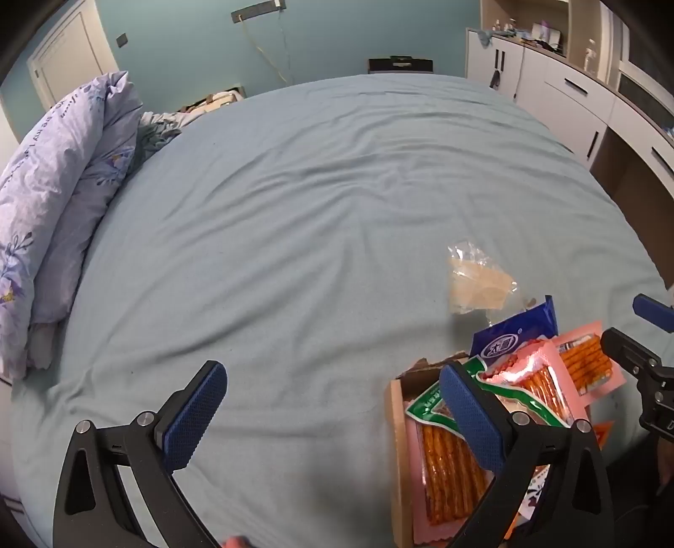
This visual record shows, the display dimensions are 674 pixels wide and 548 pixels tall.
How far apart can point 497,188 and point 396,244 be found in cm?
21.8

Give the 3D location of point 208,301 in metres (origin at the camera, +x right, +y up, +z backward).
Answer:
(-0.148, -0.014, -0.286)

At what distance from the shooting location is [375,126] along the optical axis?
0.453 meters

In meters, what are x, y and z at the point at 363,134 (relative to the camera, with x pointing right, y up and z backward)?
(0.061, 0.300, -0.440)

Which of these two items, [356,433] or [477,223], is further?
[477,223]

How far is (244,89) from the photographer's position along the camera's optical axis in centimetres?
135.0

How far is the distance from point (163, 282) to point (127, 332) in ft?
0.299

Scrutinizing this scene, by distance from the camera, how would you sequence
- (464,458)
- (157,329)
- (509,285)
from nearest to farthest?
(464,458) → (509,285) → (157,329)

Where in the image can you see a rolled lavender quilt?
(63,190)

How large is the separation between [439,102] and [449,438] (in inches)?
28.81

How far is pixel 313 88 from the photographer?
66.4 cm

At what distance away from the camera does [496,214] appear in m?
0.302

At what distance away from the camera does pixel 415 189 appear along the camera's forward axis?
13.48 inches

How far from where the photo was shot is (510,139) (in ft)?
1.331

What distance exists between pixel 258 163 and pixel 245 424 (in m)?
0.423

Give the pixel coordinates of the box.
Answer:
(396, 443)

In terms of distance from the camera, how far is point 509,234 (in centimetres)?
28.3

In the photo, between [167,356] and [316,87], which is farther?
[316,87]

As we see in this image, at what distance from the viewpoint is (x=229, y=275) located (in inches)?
11.87
